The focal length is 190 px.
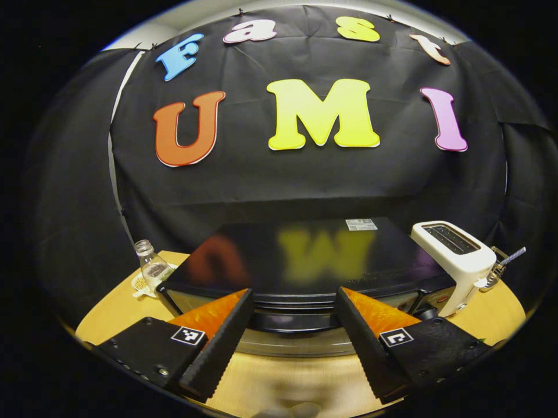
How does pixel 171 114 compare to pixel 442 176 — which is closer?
pixel 442 176

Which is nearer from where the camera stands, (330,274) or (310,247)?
(330,274)

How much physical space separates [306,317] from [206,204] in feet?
1.77

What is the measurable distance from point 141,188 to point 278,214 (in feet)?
1.83

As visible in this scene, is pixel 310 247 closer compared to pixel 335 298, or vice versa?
pixel 335 298

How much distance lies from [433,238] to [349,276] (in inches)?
8.35

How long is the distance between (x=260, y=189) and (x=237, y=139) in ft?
0.63

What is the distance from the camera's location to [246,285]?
150 millimetres

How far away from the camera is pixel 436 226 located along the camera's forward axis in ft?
0.85

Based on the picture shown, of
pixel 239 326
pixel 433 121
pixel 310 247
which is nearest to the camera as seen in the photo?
pixel 239 326

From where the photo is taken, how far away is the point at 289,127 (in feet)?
1.62

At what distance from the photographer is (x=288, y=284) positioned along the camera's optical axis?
0.475 ft

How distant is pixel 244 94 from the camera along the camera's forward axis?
47.7 centimetres

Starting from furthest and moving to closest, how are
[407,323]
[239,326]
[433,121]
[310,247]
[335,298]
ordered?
[433,121]
[310,247]
[335,298]
[239,326]
[407,323]

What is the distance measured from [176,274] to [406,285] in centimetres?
22.6

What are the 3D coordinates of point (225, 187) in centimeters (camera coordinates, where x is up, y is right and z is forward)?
(7.7, -16.8, 55.7)

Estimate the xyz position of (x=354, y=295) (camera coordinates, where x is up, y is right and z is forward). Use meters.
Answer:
(-0.068, 0.051, 0.106)

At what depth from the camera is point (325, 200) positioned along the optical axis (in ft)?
1.71

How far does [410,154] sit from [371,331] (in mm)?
577

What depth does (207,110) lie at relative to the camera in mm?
497

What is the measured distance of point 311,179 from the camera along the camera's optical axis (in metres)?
0.52

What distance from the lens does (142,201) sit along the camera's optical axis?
59.9 cm

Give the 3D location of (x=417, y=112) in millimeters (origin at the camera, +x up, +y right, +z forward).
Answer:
(369, 439, 400)
